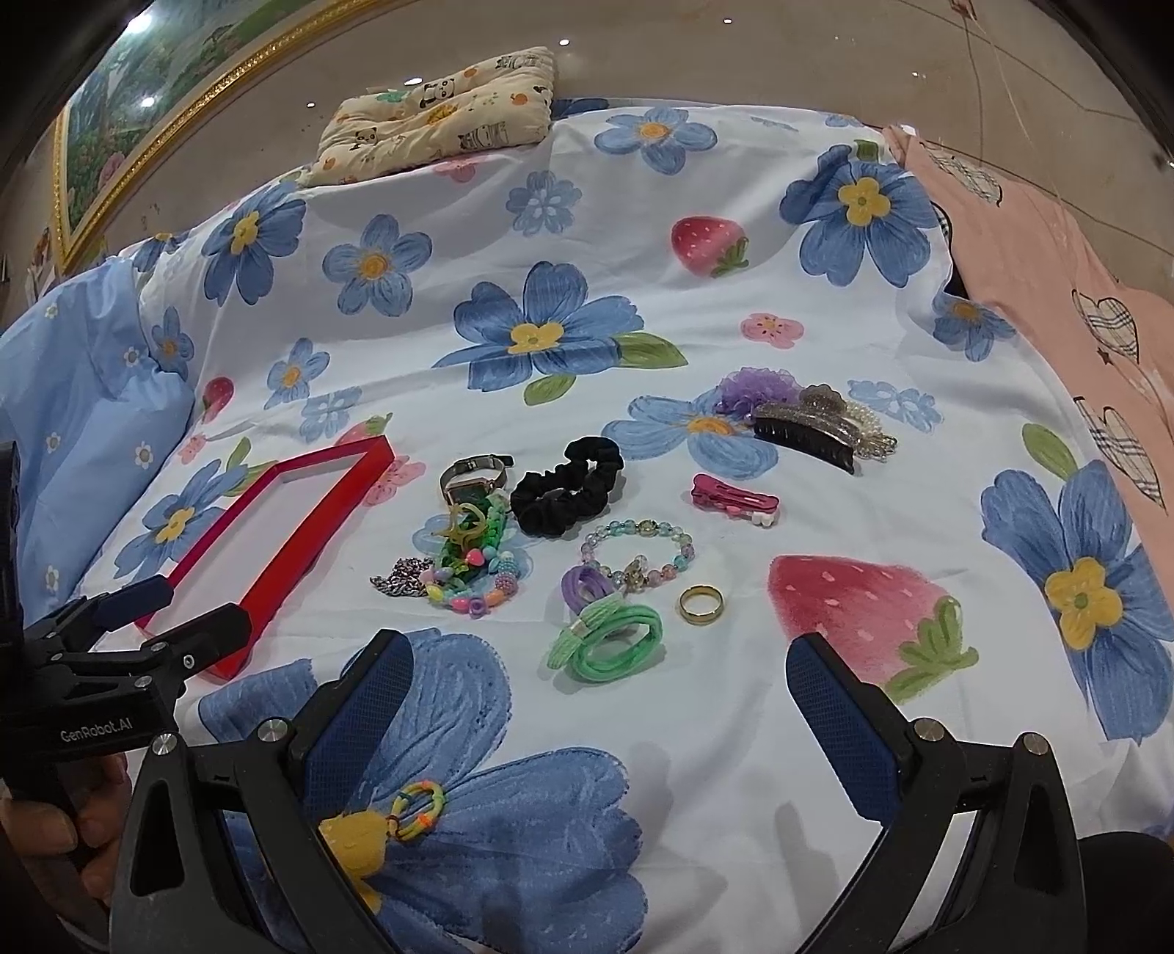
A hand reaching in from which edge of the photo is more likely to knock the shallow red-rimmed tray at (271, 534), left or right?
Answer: Left
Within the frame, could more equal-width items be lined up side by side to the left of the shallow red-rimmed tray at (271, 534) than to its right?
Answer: No
